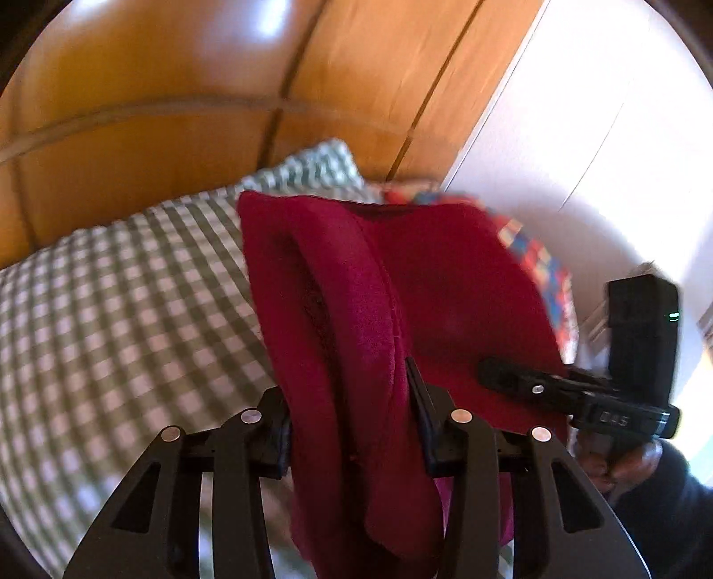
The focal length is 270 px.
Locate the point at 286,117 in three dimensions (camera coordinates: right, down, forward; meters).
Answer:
(-0.109, -0.279, 0.353)

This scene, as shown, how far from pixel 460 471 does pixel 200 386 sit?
0.19 meters

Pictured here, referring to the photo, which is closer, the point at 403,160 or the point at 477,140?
the point at 403,160

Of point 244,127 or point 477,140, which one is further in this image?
point 477,140

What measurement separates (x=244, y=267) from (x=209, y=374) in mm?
126

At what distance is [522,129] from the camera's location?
0.70 m

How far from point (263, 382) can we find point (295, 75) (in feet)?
1.31

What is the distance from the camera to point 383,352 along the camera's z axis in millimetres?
93

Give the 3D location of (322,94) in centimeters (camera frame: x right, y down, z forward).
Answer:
(-5.5, -32.8, 35.6)

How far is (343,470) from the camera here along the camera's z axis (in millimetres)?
77

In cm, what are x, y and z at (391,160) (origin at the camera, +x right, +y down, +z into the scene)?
(8.8, -34.8, 64.0)

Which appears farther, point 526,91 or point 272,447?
point 526,91

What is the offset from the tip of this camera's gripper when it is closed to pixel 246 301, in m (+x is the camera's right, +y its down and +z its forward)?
(-0.107, -0.031, 0.121)

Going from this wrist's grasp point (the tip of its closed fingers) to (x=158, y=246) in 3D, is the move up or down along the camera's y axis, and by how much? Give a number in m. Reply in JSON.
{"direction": "up", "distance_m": 0.089}

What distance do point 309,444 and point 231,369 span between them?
14.9 cm

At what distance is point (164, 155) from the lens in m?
0.25

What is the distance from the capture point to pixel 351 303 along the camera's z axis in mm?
100

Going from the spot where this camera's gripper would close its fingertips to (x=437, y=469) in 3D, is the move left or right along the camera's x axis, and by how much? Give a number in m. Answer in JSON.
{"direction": "right", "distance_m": 0.023}

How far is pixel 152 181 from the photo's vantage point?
0.27 meters

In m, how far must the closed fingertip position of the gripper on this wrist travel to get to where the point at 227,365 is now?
0.13

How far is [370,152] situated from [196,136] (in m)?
0.39

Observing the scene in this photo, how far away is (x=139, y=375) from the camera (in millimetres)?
157

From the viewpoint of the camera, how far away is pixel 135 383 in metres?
0.15

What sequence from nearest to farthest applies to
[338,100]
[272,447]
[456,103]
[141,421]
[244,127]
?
[272,447] → [141,421] → [244,127] → [338,100] → [456,103]

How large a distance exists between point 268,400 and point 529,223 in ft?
3.46

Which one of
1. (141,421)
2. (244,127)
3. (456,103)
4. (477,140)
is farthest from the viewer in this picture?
(477,140)

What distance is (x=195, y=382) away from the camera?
0.18 meters
